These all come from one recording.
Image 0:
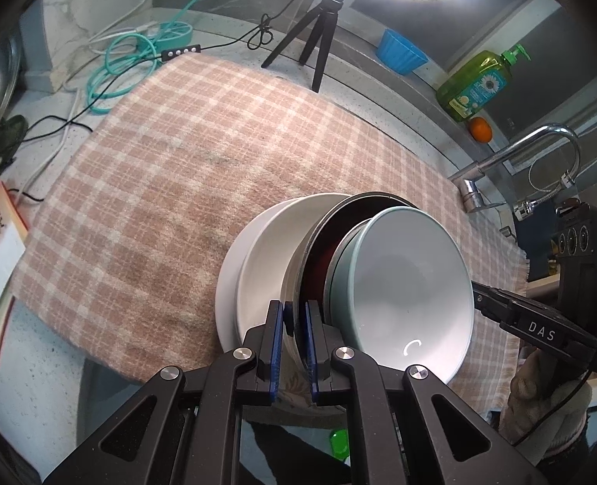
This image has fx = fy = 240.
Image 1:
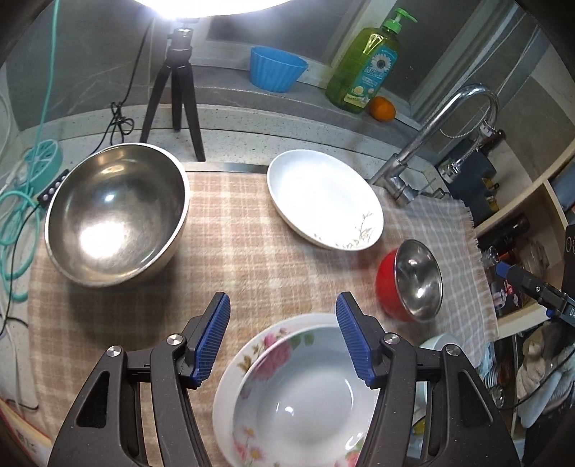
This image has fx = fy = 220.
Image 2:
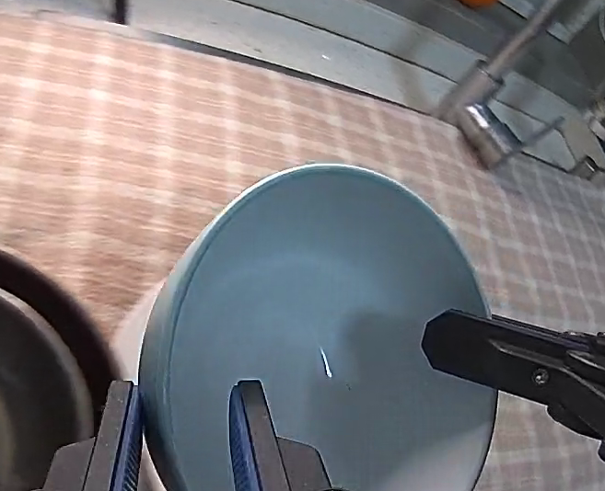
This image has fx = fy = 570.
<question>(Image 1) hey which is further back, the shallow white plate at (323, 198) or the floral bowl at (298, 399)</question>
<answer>shallow white plate</answer>
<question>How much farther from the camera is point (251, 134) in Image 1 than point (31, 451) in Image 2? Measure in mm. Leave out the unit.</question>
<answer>210</answer>
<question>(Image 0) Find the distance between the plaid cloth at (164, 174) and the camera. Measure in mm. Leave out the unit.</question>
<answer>203</answer>
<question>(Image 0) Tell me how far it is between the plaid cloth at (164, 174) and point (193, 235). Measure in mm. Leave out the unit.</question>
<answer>73</answer>
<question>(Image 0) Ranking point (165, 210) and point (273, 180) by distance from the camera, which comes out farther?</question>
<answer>point (273, 180)</answer>
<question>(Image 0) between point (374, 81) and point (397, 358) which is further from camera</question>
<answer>point (374, 81)</answer>
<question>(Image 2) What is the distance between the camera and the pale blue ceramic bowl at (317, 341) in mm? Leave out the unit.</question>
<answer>171</answer>
